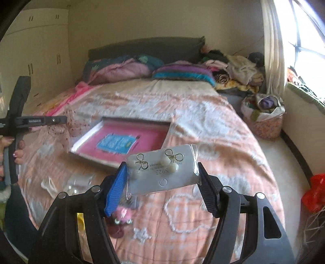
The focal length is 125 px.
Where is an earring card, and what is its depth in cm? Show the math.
Position in the image: (162, 170)
Edge pixels: (157, 149), (165, 190)
Span in the image = sqrt((165 - 157)**2 + (190 - 149)**2) = 42 px
Actual span ~ 3.9 cm
Distance from the camera = focal length * actual span / span in the image = 125 * 3.9 / 42 = 11.6 cm
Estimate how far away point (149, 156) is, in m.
0.116
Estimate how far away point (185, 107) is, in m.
0.603
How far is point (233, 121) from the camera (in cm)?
47.7
